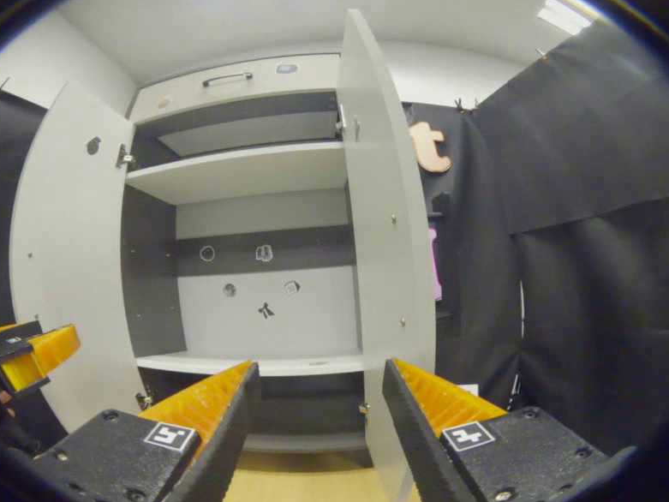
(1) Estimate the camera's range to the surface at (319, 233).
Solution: 66.4 cm
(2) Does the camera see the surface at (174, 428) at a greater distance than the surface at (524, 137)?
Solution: no
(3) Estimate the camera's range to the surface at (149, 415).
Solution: 7.2 cm
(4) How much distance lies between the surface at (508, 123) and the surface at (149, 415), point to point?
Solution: 129.8 cm
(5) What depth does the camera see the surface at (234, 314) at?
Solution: 63.4 cm
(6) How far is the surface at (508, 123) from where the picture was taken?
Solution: 84.9 cm
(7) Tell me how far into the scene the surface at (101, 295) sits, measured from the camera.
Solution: 35.2 cm
